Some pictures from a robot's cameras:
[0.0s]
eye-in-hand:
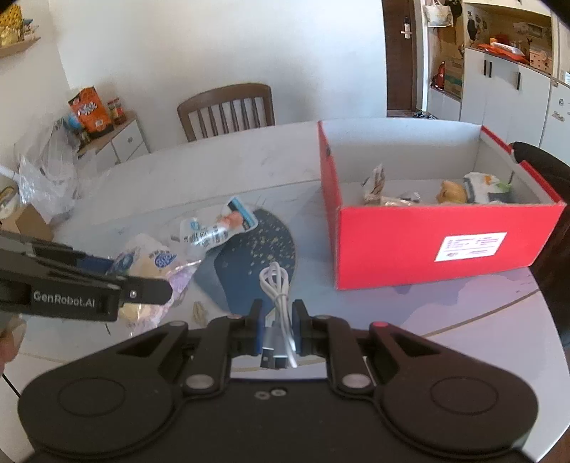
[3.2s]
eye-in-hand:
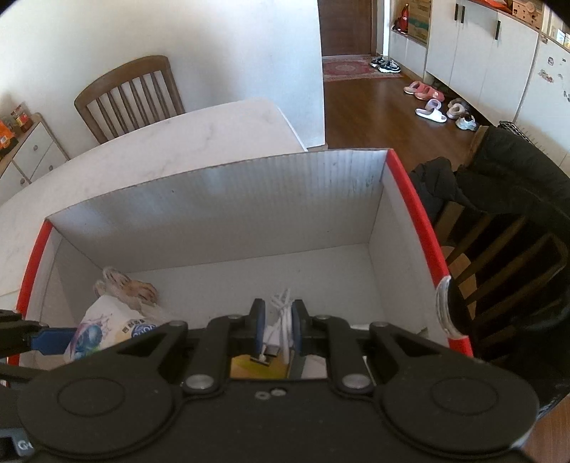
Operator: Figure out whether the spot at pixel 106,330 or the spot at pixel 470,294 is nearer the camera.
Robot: The spot at pixel 106,330 is closer to the camera.
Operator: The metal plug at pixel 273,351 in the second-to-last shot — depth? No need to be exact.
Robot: Somewhere near 113 mm.
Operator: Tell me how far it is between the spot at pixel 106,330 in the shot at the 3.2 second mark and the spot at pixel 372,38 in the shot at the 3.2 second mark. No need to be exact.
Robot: Somewhere around 3187 mm.
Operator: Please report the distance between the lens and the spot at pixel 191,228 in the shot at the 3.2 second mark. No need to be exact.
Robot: Roughly 201 mm.
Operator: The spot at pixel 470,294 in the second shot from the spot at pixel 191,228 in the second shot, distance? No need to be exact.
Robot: Straight line: 604 mm.
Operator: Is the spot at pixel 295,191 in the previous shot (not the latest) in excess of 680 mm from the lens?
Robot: no
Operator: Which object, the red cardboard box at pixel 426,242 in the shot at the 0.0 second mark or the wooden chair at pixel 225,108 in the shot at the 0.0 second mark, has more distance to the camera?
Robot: The wooden chair, I'd say.
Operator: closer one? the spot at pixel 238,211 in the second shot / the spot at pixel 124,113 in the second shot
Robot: The spot at pixel 238,211 in the second shot is the nearer one.
